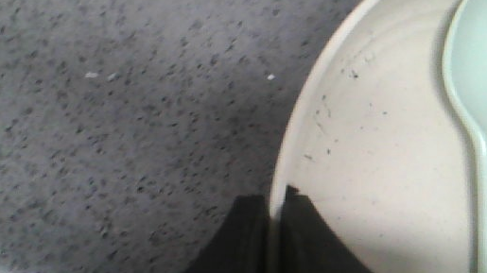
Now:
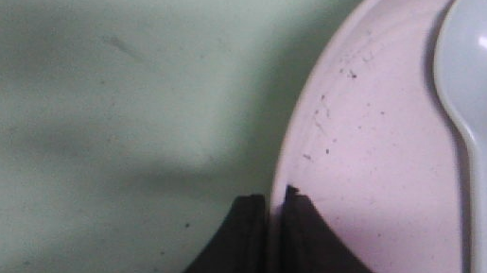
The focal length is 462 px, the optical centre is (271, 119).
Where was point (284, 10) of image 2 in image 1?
out of view
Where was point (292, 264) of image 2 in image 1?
on the gripper
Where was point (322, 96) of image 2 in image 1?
moved
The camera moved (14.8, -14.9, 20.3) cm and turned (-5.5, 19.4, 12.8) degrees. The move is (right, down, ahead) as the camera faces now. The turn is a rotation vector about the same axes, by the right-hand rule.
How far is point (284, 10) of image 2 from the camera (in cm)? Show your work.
In image 1: out of view, so can't triangulate
Estimated depth: about 16.4 cm
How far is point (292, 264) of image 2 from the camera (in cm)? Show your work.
In image 1: it moves with the camera, so can't triangulate
Estimated depth: about 9.6 cm
